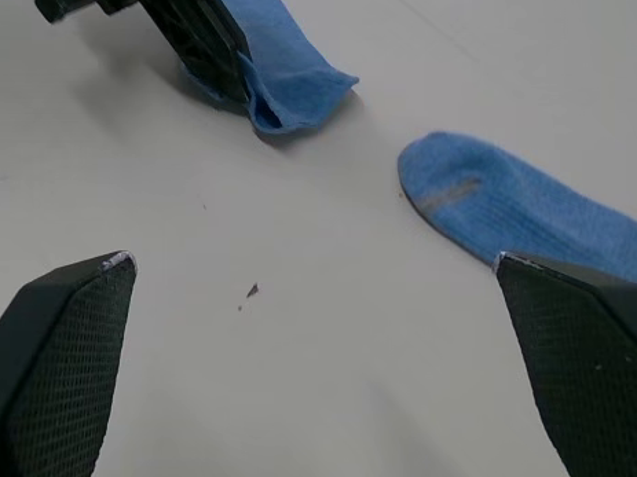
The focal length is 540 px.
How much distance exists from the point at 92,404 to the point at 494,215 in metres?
0.214

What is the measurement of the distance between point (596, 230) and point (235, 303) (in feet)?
0.574

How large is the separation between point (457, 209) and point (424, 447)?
0.374 feet

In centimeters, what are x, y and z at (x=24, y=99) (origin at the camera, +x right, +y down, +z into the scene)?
(-13.8, -6.5, 23.9)

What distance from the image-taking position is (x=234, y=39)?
25.0 centimetres

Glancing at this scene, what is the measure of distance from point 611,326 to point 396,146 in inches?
8.89

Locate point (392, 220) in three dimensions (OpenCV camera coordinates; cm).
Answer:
(3.4, -0.8, 25.6)

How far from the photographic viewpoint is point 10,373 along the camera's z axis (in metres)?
0.059

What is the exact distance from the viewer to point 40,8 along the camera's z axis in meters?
0.212

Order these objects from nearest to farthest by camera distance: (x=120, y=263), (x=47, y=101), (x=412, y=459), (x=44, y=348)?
(x=44, y=348) → (x=120, y=263) → (x=412, y=459) → (x=47, y=101)

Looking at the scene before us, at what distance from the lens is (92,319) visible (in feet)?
0.260

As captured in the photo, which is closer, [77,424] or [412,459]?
[77,424]

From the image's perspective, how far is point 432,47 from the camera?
359 mm

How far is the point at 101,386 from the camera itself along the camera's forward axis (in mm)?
83

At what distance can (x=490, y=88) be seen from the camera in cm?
34.6

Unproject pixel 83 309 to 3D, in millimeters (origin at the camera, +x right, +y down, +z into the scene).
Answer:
(-34, 10, 75)

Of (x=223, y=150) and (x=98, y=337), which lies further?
(x=223, y=150)

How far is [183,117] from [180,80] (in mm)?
28

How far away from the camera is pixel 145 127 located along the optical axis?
0.248 m

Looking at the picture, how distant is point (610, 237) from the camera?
263 millimetres

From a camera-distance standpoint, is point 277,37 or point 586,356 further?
point 277,37

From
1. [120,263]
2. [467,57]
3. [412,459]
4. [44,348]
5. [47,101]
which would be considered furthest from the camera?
[467,57]

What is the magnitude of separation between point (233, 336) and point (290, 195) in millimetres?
78
